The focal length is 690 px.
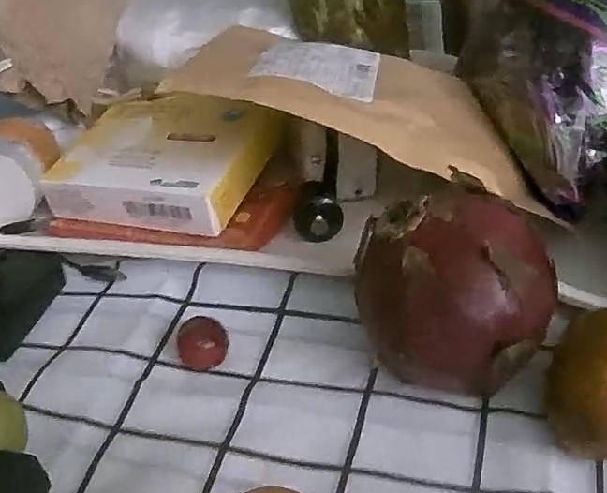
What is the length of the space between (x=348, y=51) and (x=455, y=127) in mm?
82

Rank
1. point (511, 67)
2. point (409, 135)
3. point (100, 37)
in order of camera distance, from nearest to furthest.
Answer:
point (409, 135)
point (511, 67)
point (100, 37)

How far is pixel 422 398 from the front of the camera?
26.5 centimetres

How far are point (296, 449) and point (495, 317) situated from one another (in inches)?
3.38

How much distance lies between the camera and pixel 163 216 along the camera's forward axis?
357mm

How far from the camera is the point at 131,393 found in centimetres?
27.6

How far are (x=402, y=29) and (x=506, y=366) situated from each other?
10.27 inches

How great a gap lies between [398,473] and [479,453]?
31mm

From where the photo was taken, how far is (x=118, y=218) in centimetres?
36.8

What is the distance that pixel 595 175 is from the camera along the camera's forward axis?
0.320 metres

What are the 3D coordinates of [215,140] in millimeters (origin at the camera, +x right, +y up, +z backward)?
(-47, 58, -376)

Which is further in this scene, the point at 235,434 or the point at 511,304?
the point at 235,434

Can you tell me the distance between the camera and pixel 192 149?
37.2cm

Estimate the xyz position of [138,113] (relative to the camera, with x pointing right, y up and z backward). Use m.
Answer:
(-0.098, 0.081, -0.410)

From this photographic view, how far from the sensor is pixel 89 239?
35.8cm

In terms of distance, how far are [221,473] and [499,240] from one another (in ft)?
0.422

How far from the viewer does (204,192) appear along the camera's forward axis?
342 millimetres

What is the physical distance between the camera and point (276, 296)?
1.042 feet

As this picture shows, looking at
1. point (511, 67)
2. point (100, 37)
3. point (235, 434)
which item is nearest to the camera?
point (235, 434)

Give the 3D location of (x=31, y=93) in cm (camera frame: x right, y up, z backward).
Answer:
(-15.6, 9.4, -38.4)

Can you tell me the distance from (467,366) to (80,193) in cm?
23.0

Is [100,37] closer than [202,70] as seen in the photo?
No

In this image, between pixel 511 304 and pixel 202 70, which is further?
pixel 202 70
